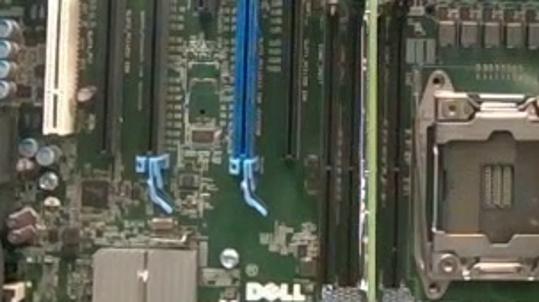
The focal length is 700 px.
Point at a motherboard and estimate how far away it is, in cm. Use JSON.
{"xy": [258, 68], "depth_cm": 31.9}
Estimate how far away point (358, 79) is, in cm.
31.8
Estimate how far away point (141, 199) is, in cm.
31.5
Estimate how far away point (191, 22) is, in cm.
32.0
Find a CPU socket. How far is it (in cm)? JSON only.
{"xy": [500, 214], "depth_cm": 31.7}
